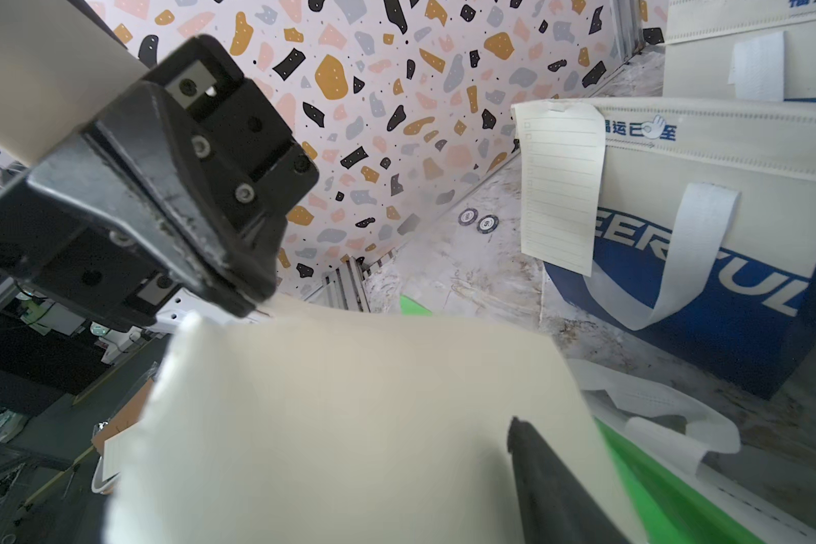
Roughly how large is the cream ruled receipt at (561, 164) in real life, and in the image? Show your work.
Real size ≈ 13.6 cm
Opposite edges: (558, 100), (567, 268)
Apparent size = √((567 - 558)² + (268 - 100)²) = 168 px
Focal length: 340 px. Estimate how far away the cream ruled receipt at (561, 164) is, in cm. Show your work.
Distance from the camera = focal length · real size / apparent size = 340 · 13.6 / 168 = 27.5 cm
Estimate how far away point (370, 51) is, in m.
0.60
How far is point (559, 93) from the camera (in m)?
0.74
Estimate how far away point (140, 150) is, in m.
0.09
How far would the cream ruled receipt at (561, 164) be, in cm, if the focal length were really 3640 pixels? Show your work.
Distance from the camera = focal length · real size / apparent size = 3640 · 13.6 / 168 = 294.7 cm
